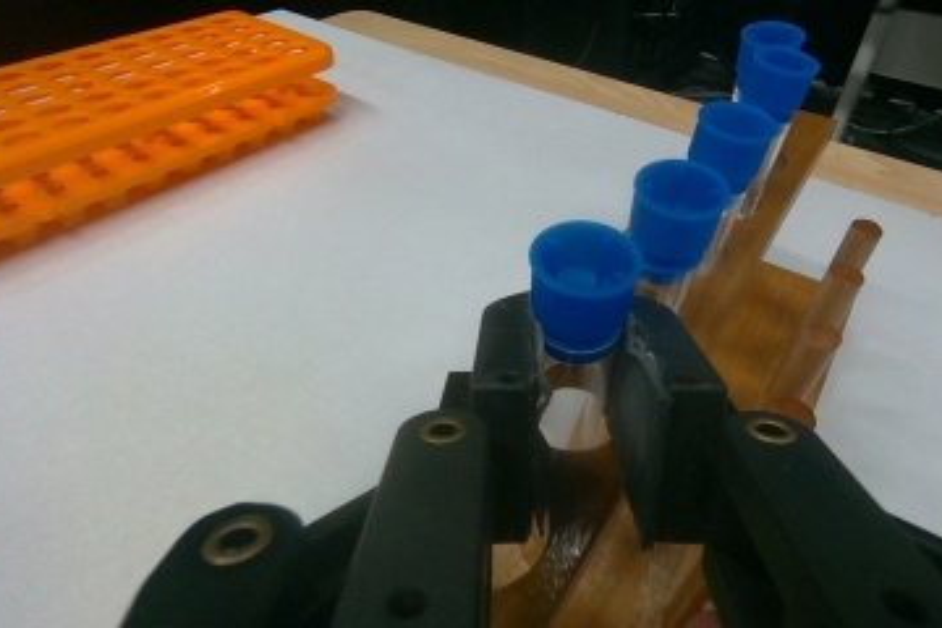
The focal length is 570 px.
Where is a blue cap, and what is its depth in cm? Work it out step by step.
Location: (584, 257)
Endpoints: (584, 223), (584, 362)
Apparent size = 362 - 223 = 139 px
Real size ~ 2.0 cm
Distance = focal length * real size / apparent size = 570 * 2.0 / 139 = 8.2 cm
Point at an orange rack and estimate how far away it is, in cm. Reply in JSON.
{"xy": [100, 121], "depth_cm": 29.1}
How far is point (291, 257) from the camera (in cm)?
28.5
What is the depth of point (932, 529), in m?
0.181
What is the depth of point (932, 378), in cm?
22.7
